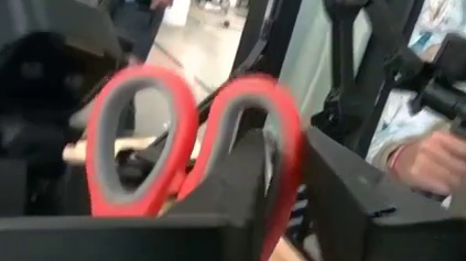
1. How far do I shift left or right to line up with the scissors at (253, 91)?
Looks like 1.1 centimetres to the left.
